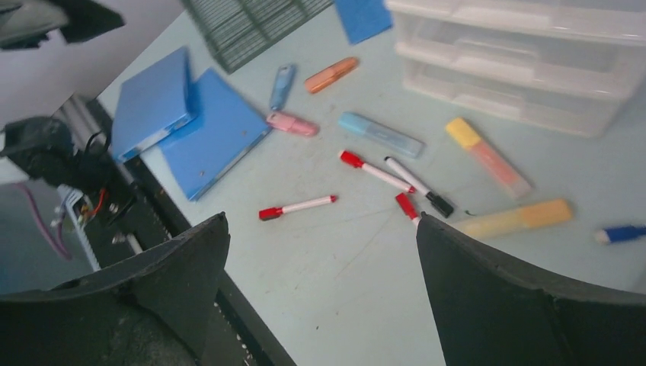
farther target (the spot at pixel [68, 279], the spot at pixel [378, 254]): The spot at pixel [68, 279]
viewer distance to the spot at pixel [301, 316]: 0.378 m
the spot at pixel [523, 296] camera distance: 0.069 m
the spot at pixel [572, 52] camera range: 0.275 m
